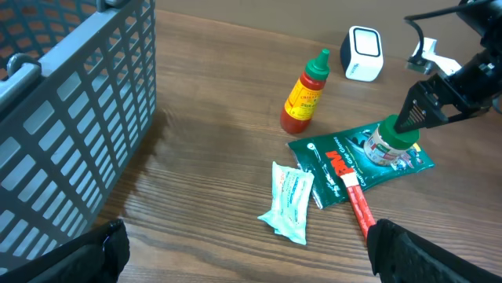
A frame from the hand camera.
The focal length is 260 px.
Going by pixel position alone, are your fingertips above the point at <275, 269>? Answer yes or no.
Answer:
yes
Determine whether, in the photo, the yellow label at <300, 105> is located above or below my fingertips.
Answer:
above
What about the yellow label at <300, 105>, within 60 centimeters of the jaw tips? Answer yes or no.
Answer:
yes
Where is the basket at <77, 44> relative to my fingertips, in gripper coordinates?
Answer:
12.9 centimeters left, 5.5 centimeters up, 12.9 centimeters forward
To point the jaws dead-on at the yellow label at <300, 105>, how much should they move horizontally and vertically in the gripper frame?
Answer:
8.9 centimeters right, 7.4 centimeters down
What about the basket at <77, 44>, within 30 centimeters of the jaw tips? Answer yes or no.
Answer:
yes
